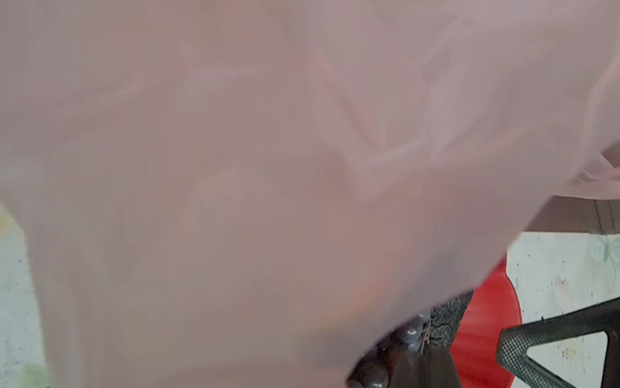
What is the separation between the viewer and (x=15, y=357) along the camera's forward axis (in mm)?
252

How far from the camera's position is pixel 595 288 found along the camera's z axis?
0.544m

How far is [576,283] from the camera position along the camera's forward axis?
1.693 feet

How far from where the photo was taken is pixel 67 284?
240 millimetres

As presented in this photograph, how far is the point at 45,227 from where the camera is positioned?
0.241 m

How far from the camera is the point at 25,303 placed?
253 millimetres

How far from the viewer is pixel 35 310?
0.255 meters
